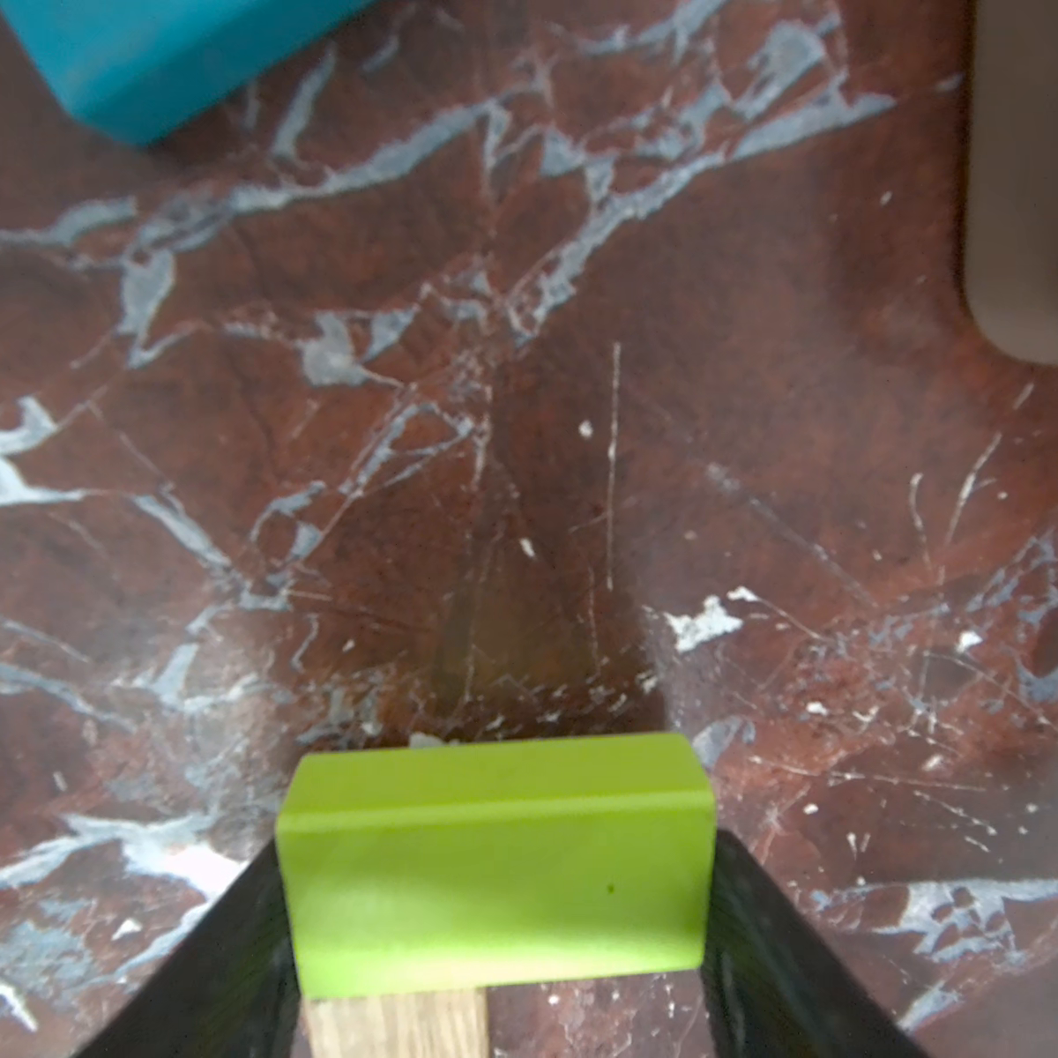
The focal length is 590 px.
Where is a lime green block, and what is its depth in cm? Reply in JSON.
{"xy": [504, 861], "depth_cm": 8.1}
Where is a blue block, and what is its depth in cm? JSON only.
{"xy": [140, 63], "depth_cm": 5.6}
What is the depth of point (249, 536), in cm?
8.5
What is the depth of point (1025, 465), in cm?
9.8
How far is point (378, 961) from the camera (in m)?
0.085
